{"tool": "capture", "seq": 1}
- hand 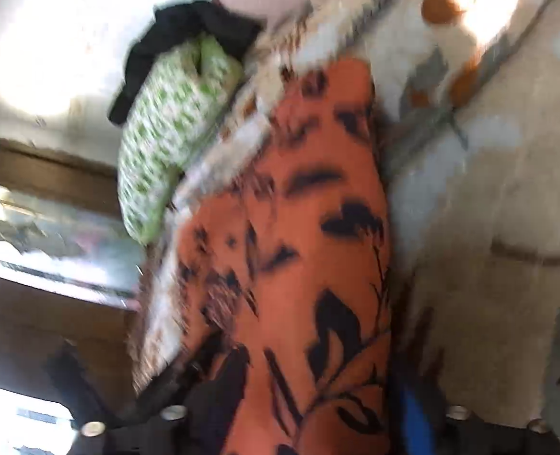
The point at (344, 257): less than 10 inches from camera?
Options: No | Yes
Yes
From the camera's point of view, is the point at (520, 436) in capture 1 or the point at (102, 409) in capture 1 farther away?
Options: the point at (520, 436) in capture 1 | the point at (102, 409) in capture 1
the point at (102, 409) in capture 1
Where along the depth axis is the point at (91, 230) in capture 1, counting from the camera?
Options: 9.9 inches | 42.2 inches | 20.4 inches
42.2 inches
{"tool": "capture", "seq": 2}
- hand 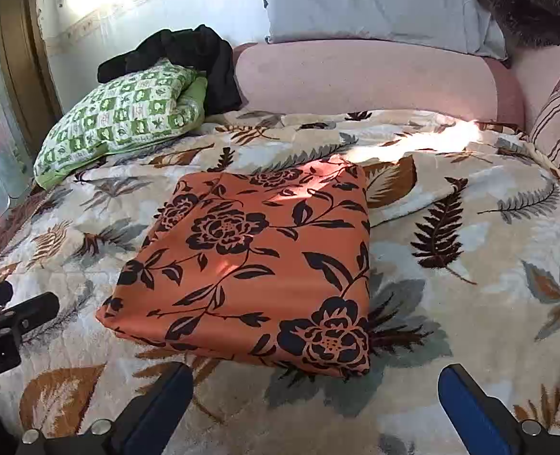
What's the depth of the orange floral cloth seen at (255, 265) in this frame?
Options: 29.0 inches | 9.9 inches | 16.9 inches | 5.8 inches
9.9 inches
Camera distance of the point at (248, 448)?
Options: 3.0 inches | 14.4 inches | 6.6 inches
6.6 inches
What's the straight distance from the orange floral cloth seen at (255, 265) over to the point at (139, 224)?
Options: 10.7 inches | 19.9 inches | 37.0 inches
10.7 inches
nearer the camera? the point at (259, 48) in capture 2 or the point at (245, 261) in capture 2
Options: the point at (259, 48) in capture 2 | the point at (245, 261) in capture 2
the point at (245, 261) in capture 2
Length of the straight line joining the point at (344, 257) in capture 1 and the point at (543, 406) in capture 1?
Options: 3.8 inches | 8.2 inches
3.8 inches
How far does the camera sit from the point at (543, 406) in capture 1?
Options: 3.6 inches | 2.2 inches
2.2 inches
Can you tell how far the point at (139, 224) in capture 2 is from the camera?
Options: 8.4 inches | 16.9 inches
16.9 inches
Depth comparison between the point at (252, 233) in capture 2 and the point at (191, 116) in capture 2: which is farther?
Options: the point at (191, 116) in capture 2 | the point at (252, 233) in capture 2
the point at (191, 116) in capture 2
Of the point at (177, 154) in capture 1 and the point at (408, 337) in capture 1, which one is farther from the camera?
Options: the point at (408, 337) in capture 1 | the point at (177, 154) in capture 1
the point at (177, 154) in capture 1
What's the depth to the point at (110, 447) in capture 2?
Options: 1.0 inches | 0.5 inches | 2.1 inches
2.1 inches
